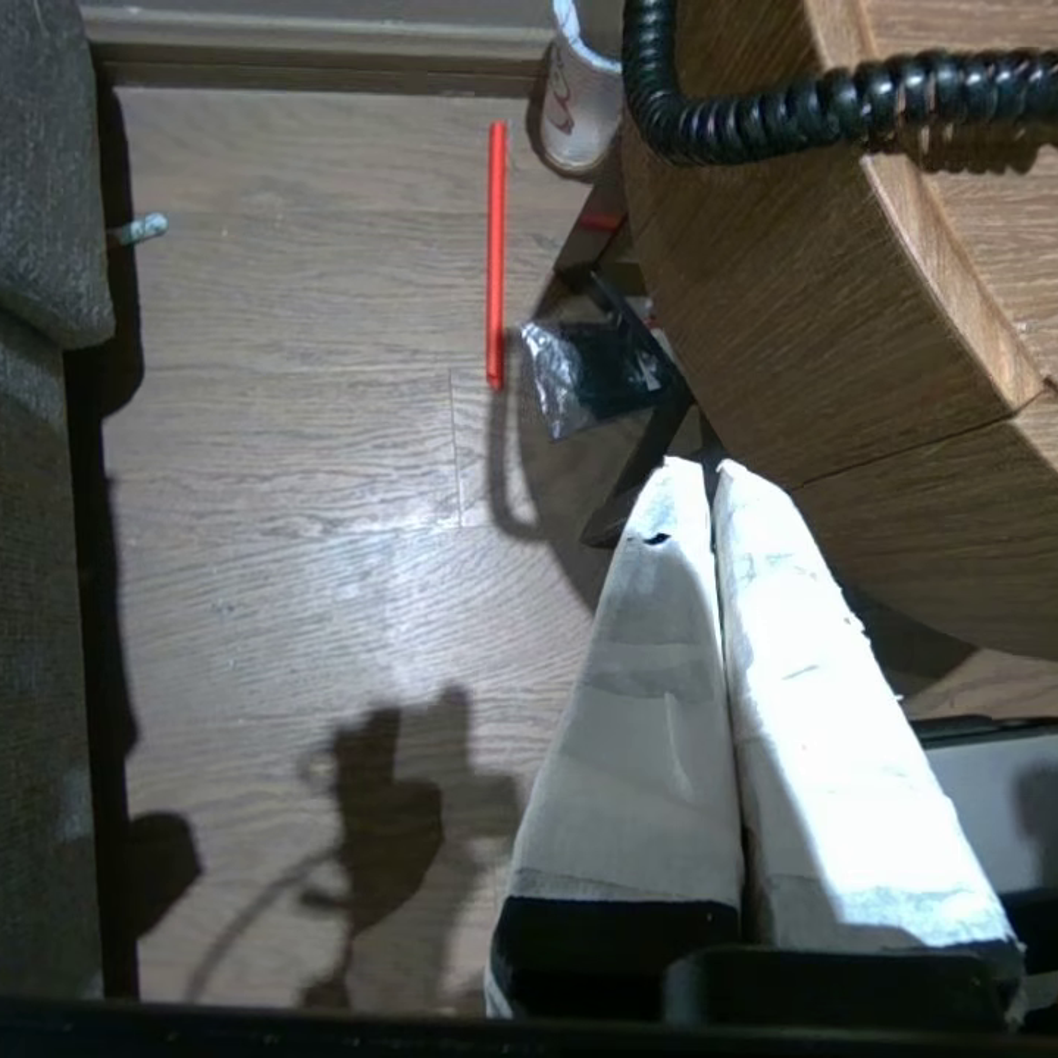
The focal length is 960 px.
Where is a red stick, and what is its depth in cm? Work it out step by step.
Position in the image: (494, 203)
Edge pixels: (493, 390), (497, 122)
Size in the image = √((497 − 493)² + (390 − 122)²) = 268 px
Actual size ≈ 24.1 cm
Depth = focal length × actual size / size in the image = 960 × 24.1 / 268 = 86.3 cm
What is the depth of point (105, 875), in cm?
72.5
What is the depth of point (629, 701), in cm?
9.3
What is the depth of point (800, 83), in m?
0.224
